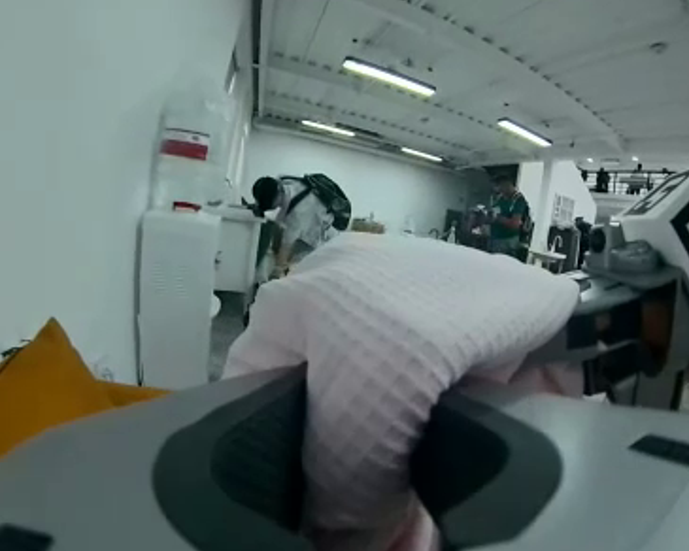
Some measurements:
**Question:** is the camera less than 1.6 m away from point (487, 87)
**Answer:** nope

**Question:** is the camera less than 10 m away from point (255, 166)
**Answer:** yep

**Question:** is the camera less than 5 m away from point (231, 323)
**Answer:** yep

